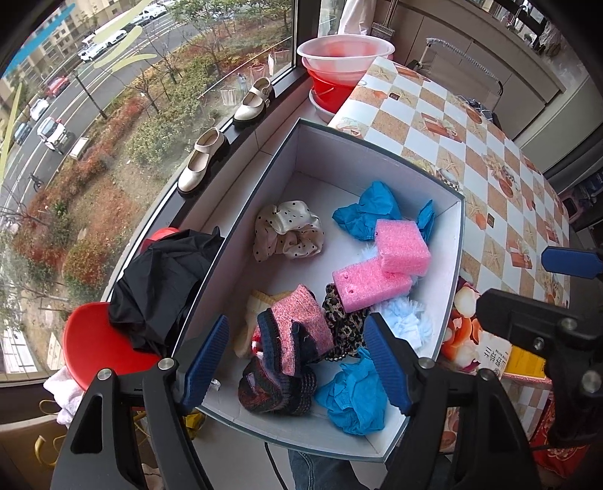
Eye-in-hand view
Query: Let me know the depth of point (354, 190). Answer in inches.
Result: Close to 11.4in.
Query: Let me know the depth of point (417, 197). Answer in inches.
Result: Close to 9.6in.
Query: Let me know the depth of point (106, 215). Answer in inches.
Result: Close to 32.4in.
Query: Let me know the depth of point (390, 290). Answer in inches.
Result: Close to 7.9in.
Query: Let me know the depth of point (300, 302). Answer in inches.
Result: Close to 7.5in.
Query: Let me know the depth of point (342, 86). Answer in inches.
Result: Close to 28.1in.
